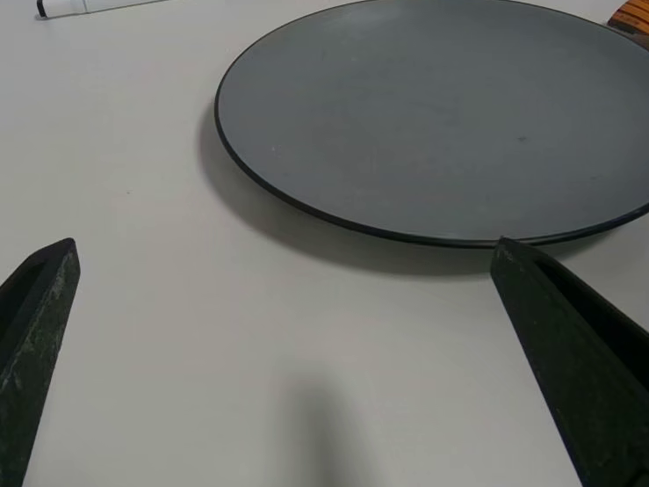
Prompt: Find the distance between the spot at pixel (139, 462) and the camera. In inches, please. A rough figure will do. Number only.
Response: 7

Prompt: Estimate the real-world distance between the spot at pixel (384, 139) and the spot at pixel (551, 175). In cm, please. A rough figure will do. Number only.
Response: 8

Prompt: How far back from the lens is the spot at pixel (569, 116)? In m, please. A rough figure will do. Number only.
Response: 0.30

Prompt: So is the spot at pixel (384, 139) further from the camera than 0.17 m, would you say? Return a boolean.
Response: true

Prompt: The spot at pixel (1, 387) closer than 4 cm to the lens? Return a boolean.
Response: false

